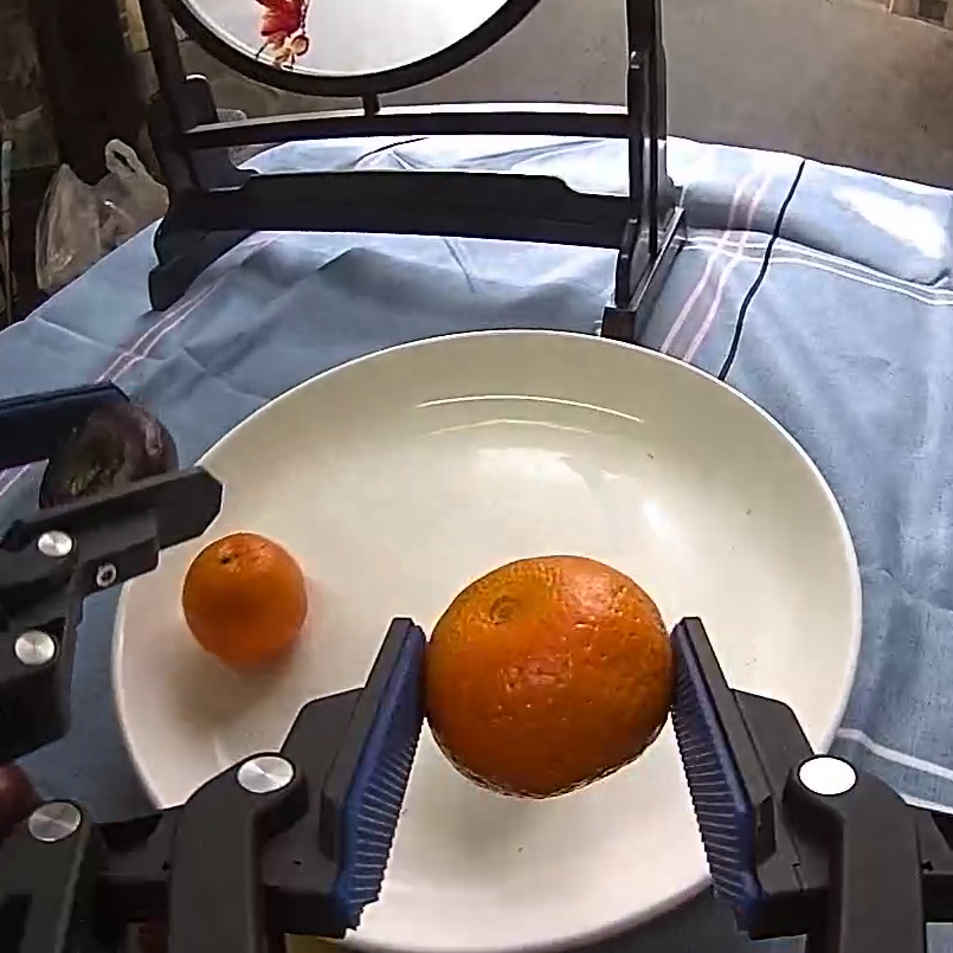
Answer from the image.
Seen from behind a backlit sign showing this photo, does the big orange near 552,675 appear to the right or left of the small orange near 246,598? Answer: left
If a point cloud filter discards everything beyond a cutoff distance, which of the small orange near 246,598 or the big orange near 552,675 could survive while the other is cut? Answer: the big orange
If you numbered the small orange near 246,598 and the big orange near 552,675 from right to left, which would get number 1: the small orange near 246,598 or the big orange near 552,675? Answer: the big orange
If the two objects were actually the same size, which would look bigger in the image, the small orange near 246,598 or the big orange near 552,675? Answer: the big orange
